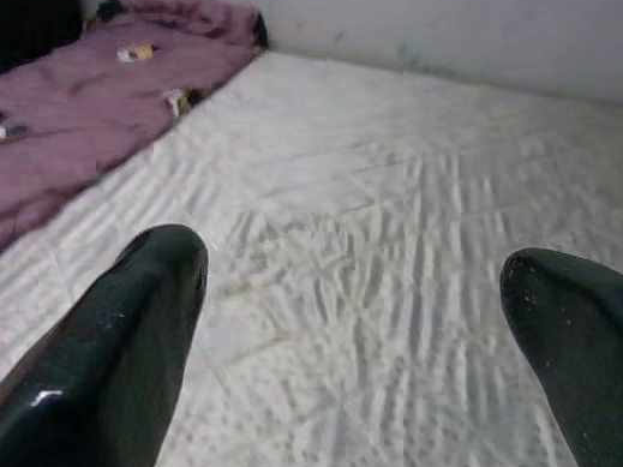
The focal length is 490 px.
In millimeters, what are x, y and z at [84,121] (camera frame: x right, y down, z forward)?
(-425, -210, 929)

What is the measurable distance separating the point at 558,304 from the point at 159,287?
66 mm

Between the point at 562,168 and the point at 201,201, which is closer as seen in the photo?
the point at 201,201

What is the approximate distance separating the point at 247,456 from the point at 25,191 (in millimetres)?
524

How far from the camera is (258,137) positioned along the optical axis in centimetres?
96.9

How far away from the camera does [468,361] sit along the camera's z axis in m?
0.55

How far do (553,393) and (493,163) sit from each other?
0.94 m

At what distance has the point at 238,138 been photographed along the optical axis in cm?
95.8

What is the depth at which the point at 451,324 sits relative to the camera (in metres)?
0.59

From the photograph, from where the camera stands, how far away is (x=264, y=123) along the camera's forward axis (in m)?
1.02

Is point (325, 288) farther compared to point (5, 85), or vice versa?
point (5, 85)

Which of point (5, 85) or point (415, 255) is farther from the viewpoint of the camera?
point (5, 85)

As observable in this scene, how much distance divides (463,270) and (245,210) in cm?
34.0

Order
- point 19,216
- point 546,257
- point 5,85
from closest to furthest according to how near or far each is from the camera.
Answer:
point 546,257 < point 19,216 < point 5,85

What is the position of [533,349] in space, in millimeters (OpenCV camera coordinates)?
(42, 22, 91)

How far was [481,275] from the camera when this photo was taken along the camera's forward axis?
0.68m

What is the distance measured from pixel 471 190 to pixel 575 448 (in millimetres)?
828

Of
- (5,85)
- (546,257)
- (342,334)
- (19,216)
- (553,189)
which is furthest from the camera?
(5,85)

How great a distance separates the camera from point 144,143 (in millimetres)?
912

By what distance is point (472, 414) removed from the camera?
0.49 meters

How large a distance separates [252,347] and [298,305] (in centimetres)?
8.5

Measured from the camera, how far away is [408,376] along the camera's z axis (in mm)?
529

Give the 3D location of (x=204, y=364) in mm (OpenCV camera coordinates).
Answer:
(-114, 141, 529)
